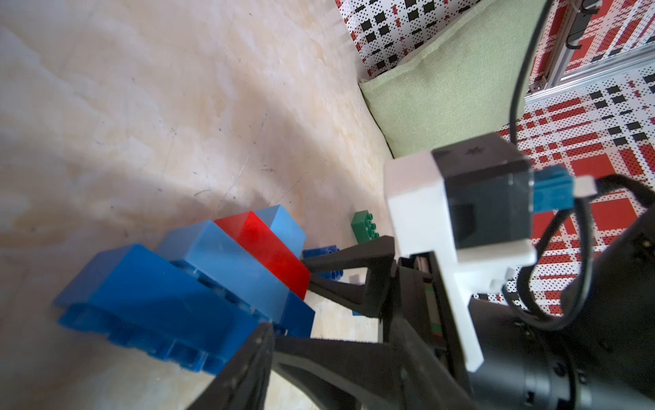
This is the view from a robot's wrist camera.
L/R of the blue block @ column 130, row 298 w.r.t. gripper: left
